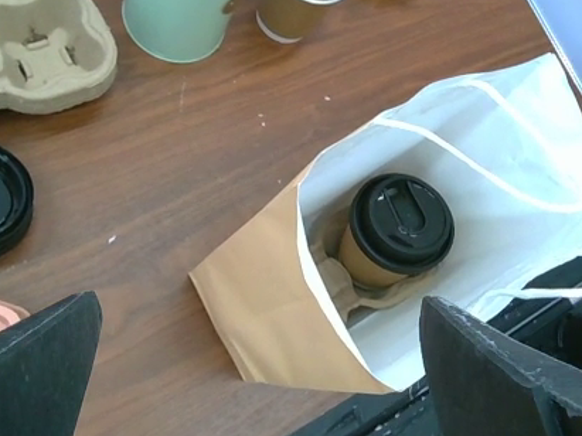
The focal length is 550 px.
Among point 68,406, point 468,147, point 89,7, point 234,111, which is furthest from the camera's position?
point 234,111

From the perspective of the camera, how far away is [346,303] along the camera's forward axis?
49.5cm

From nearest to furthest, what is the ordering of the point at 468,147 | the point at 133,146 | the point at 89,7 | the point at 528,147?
the point at 528,147, the point at 468,147, the point at 89,7, the point at 133,146

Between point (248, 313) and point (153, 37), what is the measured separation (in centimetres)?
29.3

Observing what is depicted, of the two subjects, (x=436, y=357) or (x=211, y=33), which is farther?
(x=211, y=33)

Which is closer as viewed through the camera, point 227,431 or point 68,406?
point 68,406

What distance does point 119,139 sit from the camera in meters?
0.52

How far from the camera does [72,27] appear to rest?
0.49 meters

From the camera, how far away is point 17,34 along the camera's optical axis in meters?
0.48

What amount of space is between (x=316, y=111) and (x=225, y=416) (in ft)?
1.07

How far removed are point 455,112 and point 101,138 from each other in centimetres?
31.7

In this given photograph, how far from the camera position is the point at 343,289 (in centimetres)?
49.7

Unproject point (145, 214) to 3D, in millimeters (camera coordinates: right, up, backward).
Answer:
(-135, 3, -509)

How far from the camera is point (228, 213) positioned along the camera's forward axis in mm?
536

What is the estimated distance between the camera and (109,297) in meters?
0.48

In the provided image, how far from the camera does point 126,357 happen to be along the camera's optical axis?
1.544 feet

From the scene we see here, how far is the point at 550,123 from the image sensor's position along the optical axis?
0.36 meters

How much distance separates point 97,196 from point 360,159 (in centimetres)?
24.9

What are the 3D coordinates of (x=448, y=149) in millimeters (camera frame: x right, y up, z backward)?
(131, 57, -459)

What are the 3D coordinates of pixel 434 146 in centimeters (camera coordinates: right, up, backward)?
(11.9, 6.0, -46.1)

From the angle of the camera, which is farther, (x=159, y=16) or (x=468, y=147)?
(x=159, y=16)

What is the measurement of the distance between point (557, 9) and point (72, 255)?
2.475ft

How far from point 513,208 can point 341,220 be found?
15.7cm
